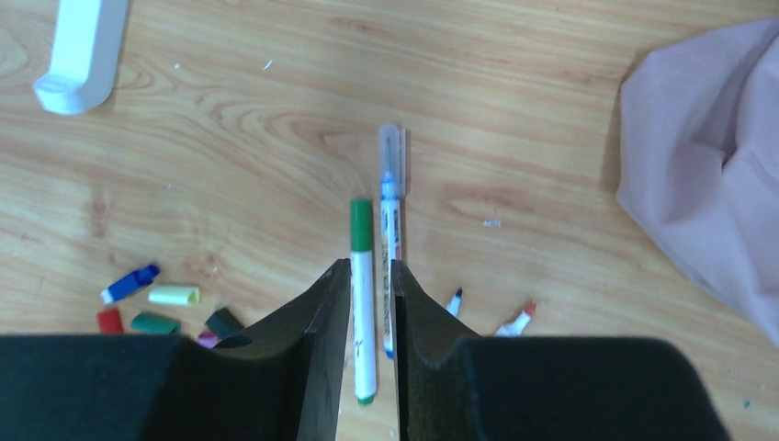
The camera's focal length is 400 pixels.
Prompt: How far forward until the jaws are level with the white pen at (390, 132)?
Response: 10.5 centimeters

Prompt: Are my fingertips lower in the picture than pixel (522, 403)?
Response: no

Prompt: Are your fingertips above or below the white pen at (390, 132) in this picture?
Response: below

